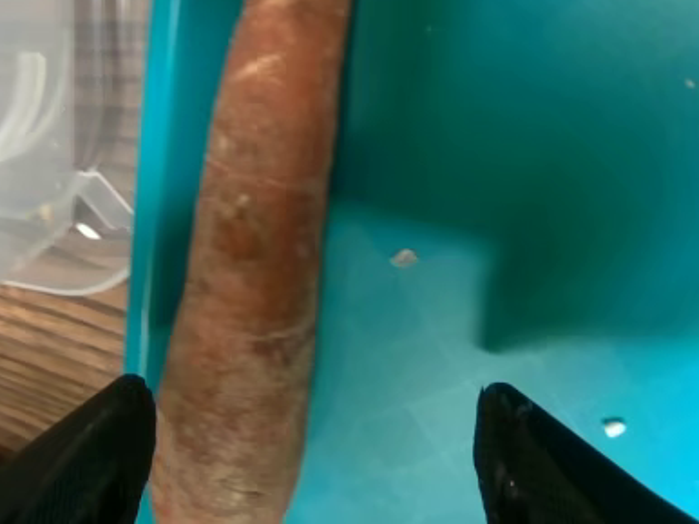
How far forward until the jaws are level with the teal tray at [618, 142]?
0.016 m

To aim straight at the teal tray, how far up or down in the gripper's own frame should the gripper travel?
0.040 m up

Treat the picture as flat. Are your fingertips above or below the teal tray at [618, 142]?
Below

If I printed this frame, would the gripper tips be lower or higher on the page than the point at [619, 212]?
Lower

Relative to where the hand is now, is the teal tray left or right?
Right

